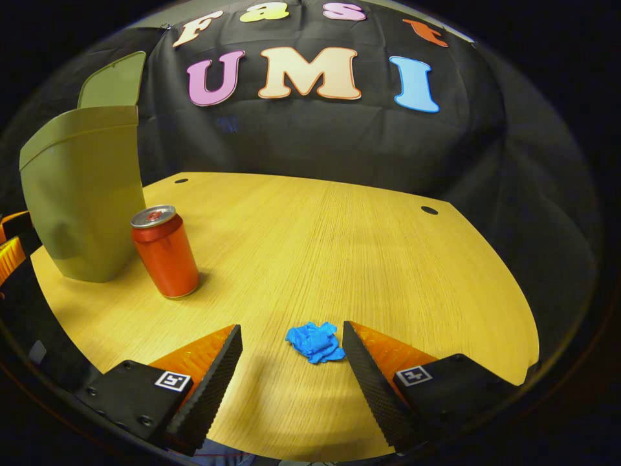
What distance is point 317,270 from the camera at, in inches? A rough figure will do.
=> 11 inches
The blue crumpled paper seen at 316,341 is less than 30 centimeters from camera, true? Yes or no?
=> yes
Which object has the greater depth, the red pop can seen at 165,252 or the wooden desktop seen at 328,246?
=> the wooden desktop
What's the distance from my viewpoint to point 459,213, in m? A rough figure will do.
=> 0.54 meters
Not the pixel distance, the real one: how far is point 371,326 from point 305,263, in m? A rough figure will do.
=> 0.13 meters
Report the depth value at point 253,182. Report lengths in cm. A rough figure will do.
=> 65 centimeters
